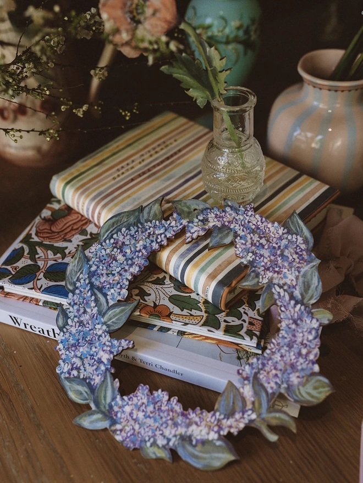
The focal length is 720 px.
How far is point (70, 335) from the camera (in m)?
0.547
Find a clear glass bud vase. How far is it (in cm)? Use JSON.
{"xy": [234, 150], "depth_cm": 58.9}
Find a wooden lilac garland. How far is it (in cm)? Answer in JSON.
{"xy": [259, 375], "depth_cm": 51.0}
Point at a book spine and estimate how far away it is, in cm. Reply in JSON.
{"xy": [177, 367], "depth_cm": 53.9}
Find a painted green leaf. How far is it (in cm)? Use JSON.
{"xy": [206, 453], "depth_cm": 49.1}
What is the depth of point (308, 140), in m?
0.651
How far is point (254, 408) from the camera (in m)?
0.499
